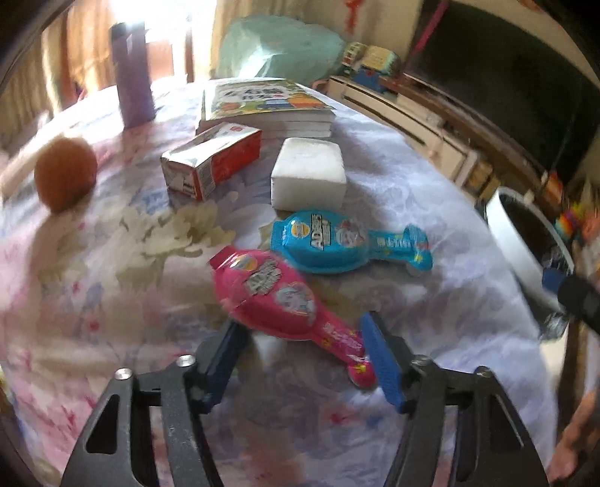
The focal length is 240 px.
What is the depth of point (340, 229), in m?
0.151
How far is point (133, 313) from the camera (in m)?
0.122
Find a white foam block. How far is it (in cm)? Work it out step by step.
Position in the image: (307, 176)
Endpoints: (271, 174), (345, 174)
Size in pixels = 345 - 271 = 74 px
Physical size ~ 5.5 cm
Distance = focal length * physical size / size in pixels = 240 * 5.5 / 74 = 17.8 cm
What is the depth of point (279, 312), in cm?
10.5
